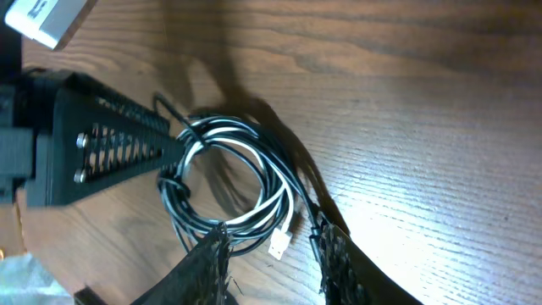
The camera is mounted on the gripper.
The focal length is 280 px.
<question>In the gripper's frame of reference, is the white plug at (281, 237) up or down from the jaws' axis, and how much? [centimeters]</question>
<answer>Move the gripper 8.6 cm down.</answer>
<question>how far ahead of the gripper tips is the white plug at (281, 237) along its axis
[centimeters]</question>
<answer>About 10.3 cm, forward only.</answer>
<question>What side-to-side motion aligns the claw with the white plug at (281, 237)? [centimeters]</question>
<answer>That's 1.0 cm to the right.</answer>
